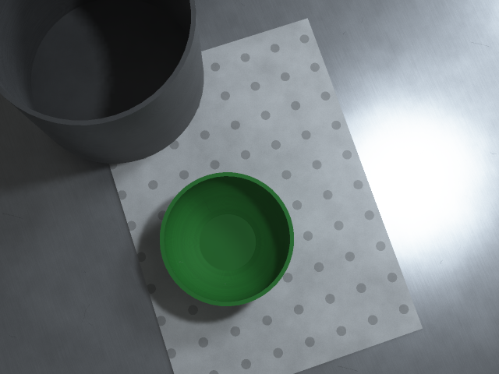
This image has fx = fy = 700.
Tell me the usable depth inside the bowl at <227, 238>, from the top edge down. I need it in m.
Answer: 0.04
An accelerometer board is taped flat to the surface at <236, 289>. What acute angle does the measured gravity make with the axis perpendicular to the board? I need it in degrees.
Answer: 47
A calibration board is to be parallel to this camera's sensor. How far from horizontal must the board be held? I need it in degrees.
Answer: 10
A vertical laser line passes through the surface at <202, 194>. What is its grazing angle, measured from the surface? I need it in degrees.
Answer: 36
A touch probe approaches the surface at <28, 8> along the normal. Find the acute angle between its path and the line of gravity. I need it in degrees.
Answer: 90
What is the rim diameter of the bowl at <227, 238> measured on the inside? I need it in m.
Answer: 0.12
